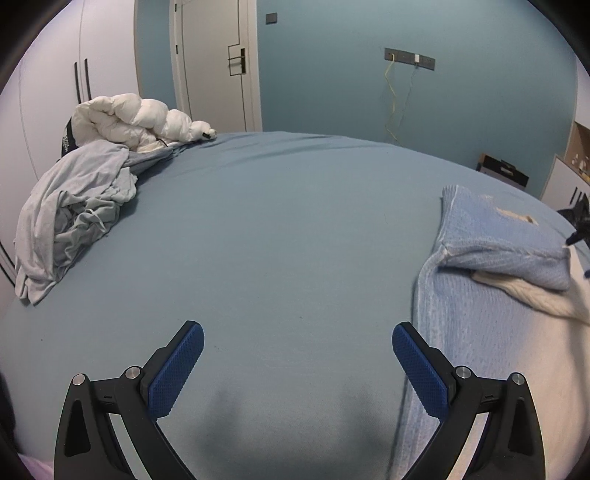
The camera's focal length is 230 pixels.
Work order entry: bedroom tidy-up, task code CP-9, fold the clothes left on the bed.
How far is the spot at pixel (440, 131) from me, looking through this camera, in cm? Approx. 112.8 cm.
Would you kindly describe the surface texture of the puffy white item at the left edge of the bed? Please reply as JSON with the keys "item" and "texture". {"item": "puffy white item", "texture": "quilted and padded"}
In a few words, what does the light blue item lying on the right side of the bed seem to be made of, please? Soft fabric
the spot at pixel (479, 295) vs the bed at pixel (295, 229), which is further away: The bed.
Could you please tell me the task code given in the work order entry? Task code CP-9
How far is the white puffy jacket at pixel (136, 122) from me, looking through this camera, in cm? Approx. 45.1 cm.
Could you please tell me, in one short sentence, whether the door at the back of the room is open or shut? The door at the back of the room is shut.
